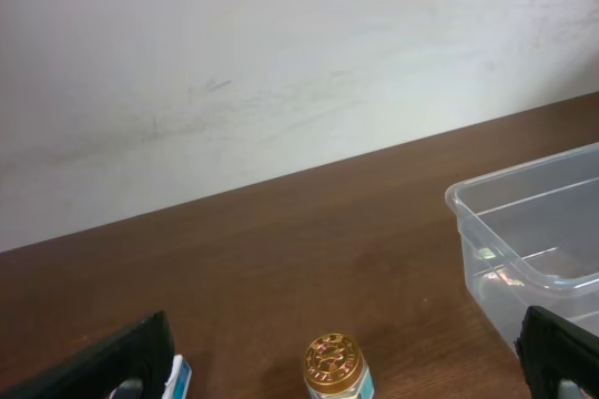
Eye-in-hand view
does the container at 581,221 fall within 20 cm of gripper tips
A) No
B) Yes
A
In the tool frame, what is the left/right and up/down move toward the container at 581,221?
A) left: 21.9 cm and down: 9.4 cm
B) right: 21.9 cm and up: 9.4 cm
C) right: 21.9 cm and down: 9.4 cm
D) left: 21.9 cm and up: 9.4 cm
C
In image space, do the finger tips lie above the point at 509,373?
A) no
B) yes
B
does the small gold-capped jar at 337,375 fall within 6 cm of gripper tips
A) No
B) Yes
A
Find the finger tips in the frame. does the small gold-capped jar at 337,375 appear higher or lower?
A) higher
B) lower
B
